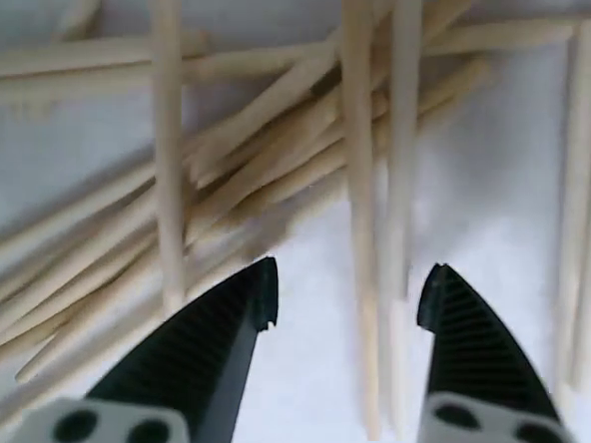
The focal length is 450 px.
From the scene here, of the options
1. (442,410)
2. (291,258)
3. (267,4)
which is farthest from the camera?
(291,258)

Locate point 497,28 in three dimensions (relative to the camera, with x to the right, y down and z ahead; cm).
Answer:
(4.6, -4.4, 10.2)

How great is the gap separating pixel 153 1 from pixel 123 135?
0.035 m

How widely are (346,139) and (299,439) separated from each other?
0.394ft

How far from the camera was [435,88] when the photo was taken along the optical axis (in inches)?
4.29

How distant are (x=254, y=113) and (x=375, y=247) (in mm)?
52

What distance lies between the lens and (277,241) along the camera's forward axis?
13.3cm

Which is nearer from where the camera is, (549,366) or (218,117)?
(218,117)

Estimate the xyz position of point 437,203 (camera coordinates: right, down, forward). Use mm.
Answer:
(39, -5, 124)

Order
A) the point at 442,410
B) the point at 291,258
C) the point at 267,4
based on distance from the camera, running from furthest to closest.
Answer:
the point at 291,258
the point at 267,4
the point at 442,410

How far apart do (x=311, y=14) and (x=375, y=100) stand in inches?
0.98

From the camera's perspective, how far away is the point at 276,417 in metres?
0.168

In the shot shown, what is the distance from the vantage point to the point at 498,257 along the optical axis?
0.433ft

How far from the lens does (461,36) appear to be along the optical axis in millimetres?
102

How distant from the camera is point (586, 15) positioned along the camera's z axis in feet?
0.328

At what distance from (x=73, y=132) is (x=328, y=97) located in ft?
0.224

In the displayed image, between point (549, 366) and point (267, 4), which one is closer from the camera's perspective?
point (267, 4)

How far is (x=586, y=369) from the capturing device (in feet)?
0.484

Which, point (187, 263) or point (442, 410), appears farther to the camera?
point (187, 263)

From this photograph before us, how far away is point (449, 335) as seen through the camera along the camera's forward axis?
9.6cm

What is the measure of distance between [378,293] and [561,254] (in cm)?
5.4

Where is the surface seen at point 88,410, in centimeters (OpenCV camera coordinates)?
(-3.4, 3.1, 7.6)

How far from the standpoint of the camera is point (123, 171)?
125 mm
